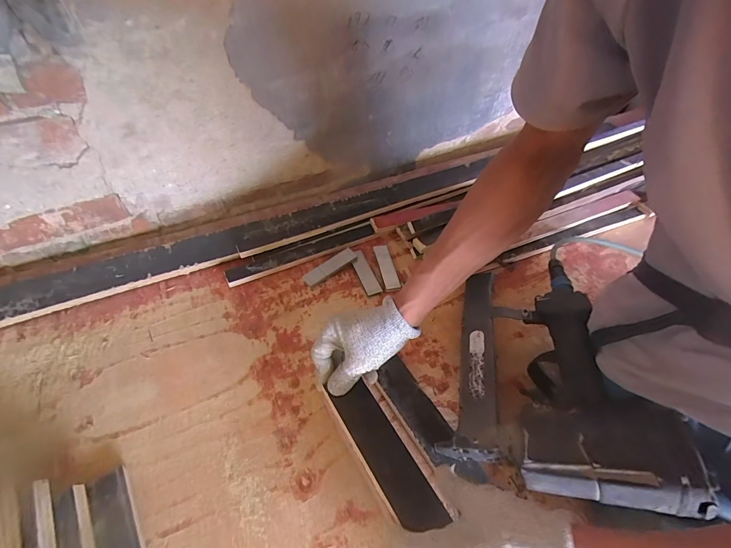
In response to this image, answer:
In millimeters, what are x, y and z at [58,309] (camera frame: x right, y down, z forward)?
(-457, 53, 519)

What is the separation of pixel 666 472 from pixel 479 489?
158 millimetres

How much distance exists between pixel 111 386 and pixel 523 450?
50.8cm

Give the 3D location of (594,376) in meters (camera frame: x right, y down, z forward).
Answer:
(0.267, 0.120, 0.408)

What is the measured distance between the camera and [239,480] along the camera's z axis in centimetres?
40.4

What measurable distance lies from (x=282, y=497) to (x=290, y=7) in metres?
0.665

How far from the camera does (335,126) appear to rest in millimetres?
695

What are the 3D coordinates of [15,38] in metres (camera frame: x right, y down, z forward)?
(-0.398, -0.268, 0.397)

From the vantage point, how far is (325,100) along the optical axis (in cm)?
64.3

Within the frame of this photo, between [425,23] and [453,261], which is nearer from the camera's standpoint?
[453,261]

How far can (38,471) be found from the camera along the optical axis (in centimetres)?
38.7

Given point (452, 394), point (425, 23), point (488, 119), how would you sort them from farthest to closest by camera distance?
point (488, 119) → point (425, 23) → point (452, 394)

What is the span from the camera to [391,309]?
1.261 ft

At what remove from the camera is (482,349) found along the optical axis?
0.488 metres

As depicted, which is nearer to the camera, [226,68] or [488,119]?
[226,68]

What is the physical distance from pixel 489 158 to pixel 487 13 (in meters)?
0.305

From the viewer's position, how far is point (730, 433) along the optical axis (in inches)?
11.88

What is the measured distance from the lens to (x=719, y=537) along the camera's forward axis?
24.5 centimetres

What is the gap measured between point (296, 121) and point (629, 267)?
27.79 inches

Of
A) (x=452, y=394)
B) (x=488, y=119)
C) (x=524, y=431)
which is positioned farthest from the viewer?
(x=488, y=119)

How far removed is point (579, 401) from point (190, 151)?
0.663 metres

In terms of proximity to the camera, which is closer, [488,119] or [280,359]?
[280,359]

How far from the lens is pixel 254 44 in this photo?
1.687 feet
